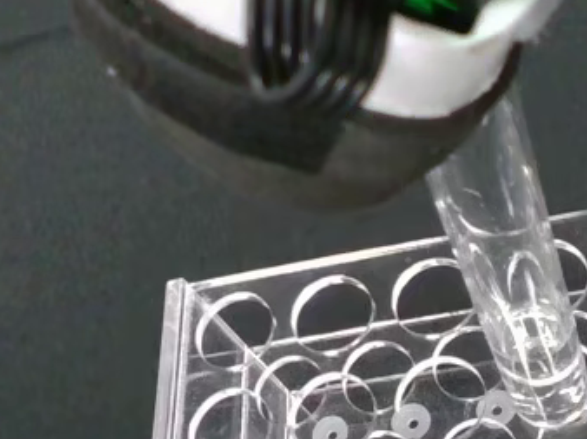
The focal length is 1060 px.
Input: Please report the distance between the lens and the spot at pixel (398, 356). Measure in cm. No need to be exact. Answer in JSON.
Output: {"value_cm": 30}
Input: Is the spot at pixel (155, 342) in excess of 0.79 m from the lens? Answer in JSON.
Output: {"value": false}
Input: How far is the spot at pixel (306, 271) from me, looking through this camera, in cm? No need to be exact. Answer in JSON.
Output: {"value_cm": 26}
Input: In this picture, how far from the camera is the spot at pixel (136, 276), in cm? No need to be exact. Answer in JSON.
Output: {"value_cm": 36}
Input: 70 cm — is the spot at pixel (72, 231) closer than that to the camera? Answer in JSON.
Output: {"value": true}
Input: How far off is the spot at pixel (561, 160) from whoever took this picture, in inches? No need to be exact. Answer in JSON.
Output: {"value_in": 13}
